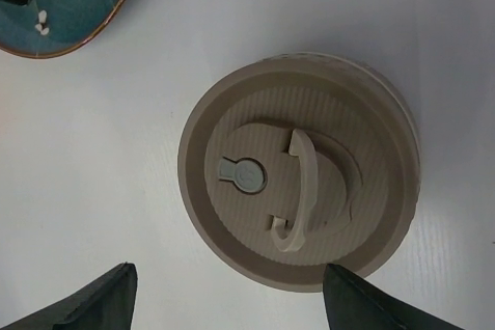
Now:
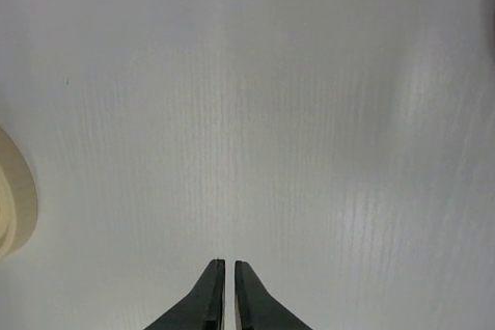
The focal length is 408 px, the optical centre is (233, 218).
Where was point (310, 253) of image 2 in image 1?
[197, 325]
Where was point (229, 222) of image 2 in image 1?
[146, 306]
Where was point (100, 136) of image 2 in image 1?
[65, 256]
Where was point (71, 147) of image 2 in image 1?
[52, 264]
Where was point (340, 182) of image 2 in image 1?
[198, 278]
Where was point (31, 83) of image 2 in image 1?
[24, 228]
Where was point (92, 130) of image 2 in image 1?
[60, 253]
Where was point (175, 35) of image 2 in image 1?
[87, 197]
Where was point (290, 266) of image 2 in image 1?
out of view
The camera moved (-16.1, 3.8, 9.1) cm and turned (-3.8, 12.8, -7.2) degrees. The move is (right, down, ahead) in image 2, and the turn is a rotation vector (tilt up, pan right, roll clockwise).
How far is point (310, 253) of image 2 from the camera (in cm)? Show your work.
Same point in image 1: (197, 325)
Lens distortion: small
Corrected for the turn = (197, 325) rotated by (3.8, -12.8, 7.2) degrees = (91, 290)
Parallax in x = 91 - 310 = -219 px
Pixels from centre = 91 - 233 = -142 px
Depth = (focal length · move right - pixels from centre · move ahead) / parallax = (408 · (-16.1) - (-142) · 9.1) / (-219) = (-6568.8 - (-1292.2)) / (-219) = -5276.6 / (-219) = 24.1 cm
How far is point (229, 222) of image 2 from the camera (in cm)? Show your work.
Same point in image 1: (146, 306)
Lens distortion: small
Corrected for the turn = (146, 306) rotated by (3.8, -12.8, 7.2) degrees = (36, 266)
Parallax in x = 36 - 229 = -193 px
Pixels from centre = 36 - 233 = -197 px
Depth = (focal length · move right - pixels from centre · move ahead) / parallax = (408 · (-16.1) - (-197) · 9.1) / (-193) = (-6568.8 - (-1792.7)) / (-193) = -4776.1 / (-193) = 24.7 cm
